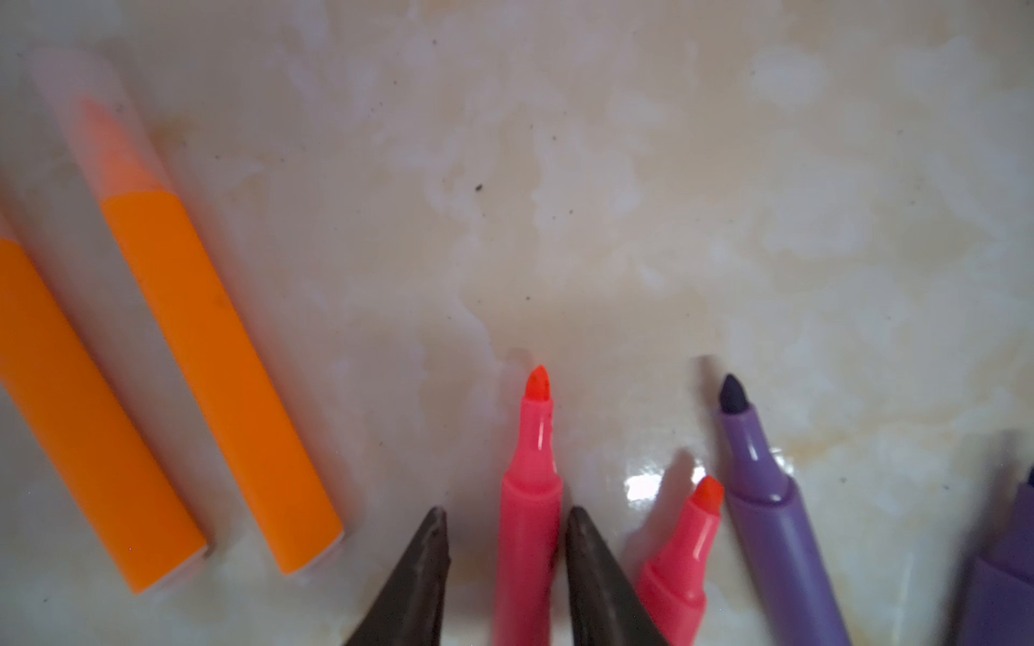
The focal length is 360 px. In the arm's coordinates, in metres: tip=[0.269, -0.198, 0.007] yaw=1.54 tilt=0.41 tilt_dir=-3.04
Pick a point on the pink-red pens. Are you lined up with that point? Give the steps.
Pink-red pens: at (529, 531)
Where the gripper would land: (500, 531)
Offset right in the image ~ 0.008 m
Offset up in the image ~ 0.005 m
Image right, in the arm's axes = (cos(yaw), sin(yaw)) = (cos(1.54), sin(1.54)) = (0.031, 1.000)
Image up, in the arm's axes = (-sin(yaw), cos(yaw)) = (-1.000, 0.031)
Move = offset right * image right + offset up * image up = 0.008 * (0.031, 1.000) + 0.005 * (-1.000, 0.031) = (-0.005, 0.008) m
New position = tip + move = (0.269, -0.198) + (-0.005, 0.008) = (0.264, -0.190) m
Length of the move = sqrt((-0.005)**2 + 0.008**2) = 0.009 m
Lined up (within 0.02 m)? 0.009 < 0.02, so yes
